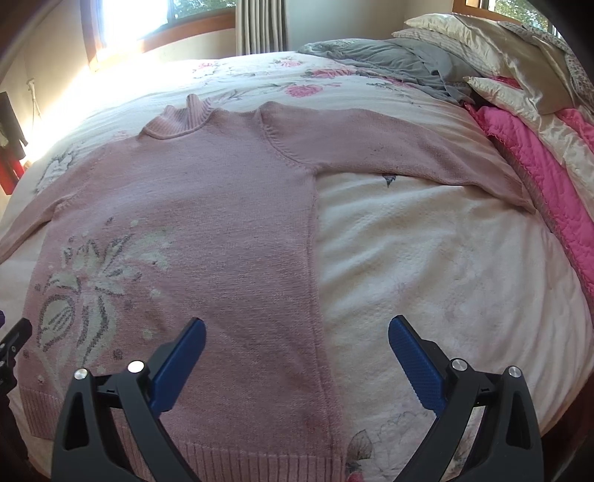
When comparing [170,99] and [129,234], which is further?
[170,99]

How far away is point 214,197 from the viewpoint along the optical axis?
10.11 inches

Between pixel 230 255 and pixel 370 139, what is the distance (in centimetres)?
25.9

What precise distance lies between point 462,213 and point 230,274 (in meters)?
0.301

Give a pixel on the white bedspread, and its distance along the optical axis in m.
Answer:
[445, 267], 0.210 m

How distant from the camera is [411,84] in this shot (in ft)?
1.497

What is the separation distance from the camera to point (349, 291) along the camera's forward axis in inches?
7.70

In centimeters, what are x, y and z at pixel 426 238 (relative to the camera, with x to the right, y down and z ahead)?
(14.4, -1.7, 22.7)

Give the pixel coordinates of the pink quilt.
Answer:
[549, 185]

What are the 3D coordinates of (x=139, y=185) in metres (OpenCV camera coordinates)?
(-0.239, -0.102, 0.274)

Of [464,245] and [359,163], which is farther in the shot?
[359,163]

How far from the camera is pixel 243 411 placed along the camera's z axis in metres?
0.147

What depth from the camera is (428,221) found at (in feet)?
0.781

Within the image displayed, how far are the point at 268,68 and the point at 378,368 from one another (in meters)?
0.971

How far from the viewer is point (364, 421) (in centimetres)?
14.3

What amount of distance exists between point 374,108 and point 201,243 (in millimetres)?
371

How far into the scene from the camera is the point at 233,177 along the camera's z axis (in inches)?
10.73

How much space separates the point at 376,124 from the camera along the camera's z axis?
0.314 meters

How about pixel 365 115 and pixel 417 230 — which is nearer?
pixel 417 230
